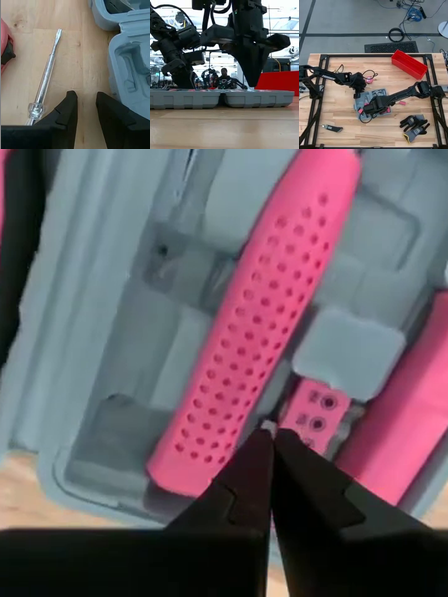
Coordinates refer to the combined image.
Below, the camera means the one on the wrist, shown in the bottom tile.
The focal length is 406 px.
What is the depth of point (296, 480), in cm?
7.5
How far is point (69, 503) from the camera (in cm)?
11.6
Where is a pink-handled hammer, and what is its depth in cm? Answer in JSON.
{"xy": [253, 336], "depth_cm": 10.9}
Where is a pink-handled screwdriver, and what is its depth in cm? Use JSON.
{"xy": [428, 386], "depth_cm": 11.9}
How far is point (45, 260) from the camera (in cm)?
9.7
